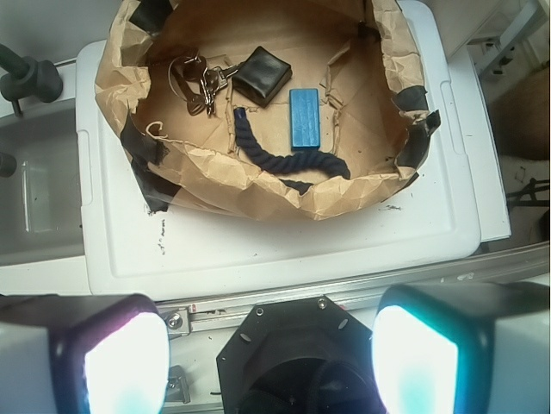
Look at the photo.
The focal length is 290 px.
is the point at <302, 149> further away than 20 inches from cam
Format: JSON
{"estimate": false}
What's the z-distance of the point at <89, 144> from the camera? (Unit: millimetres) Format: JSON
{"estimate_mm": 302}
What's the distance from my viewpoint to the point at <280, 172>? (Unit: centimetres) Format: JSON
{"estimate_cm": 29.0}
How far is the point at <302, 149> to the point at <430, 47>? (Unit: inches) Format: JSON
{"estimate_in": 7.5}
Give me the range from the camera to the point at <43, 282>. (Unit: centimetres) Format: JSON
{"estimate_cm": 30.2}
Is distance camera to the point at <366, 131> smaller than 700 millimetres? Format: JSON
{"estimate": true}
